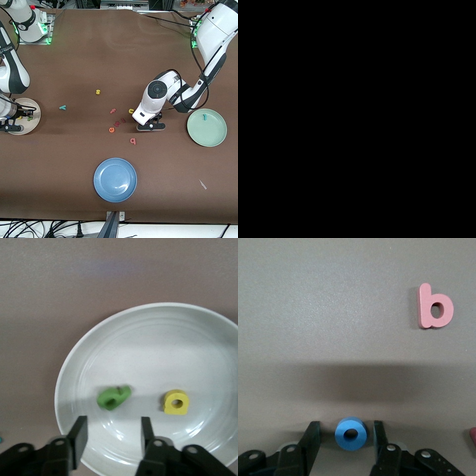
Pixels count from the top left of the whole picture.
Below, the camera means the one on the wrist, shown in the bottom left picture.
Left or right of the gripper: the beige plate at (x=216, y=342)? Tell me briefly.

To line up with the beige plate at (x=216, y=342), the gripper must shift right.

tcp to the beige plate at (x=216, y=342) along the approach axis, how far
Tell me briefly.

The axial distance from the jaws to the beige plate at (x=216, y=342) is 0.015 meters.

